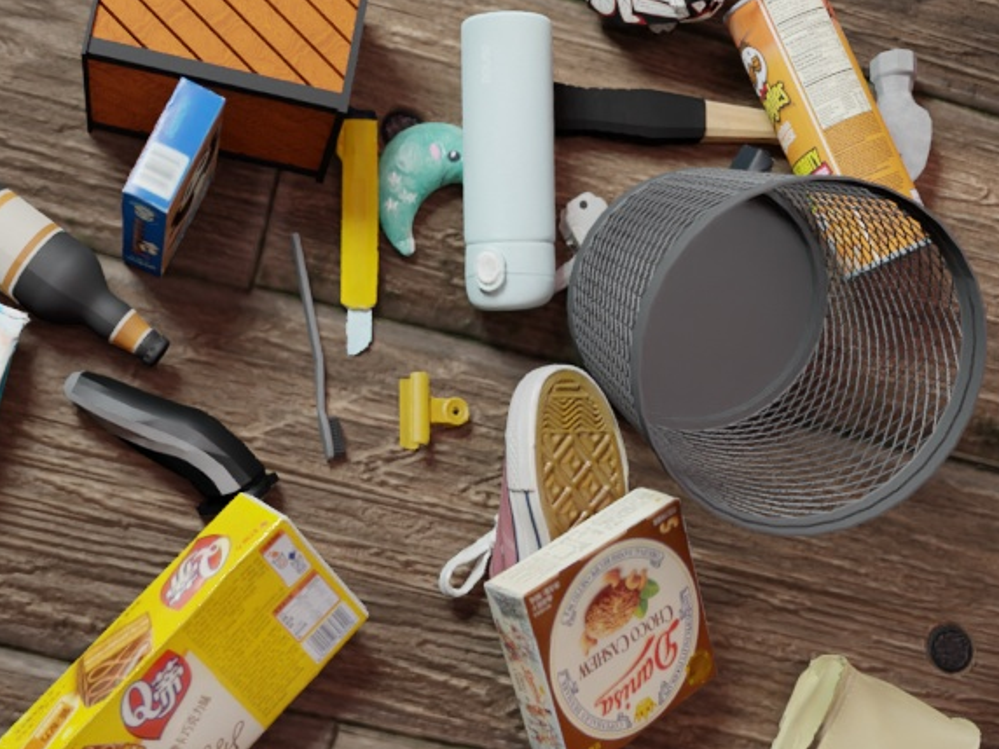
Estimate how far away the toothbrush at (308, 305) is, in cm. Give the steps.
Edge pixels: (294, 234), (337, 461)
Real span across the line of sight ≈ 16.4 cm
Span in pixels = √((337 - 294)² + (461 - 234)²) = 231 px
Focal length ≈ 1600 px
Depth = focal length · real span / span in pixels = 1600 · 16.4 / 231 = 113.6 cm
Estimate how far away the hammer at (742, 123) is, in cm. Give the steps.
Edge pixels: (556, 85), (932, 130)
Real span across the line of sight ≈ 28.9 cm
Span in pixels = √((932 - 556)² + (130 - 85)²) = 379 px
Depth = focal length · real span / span in pixels = 1600 · 28.9 / 379 = 122.0 cm
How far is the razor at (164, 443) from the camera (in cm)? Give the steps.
Edge pixels: (76, 371), (226, 504)
Real span across the line of sight ≈ 13.7 cm
Span in pixels = √((226 - 76)² + (504 - 371)²) = 200 px
Depth = focal length · real span / span in pixels = 1600 · 13.7 / 200 = 109.6 cm
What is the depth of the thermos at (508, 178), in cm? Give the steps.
Edge pixels: (506, 10), (512, 310)
Real span across the line of sight ≈ 21.4 cm
Span in pixels = √((512 - 506)² + (310 - 10)²) = 300 px
Depth = focal length · real span / span in pixels = 1600 · 21.4 / 300 = 114.1 cm
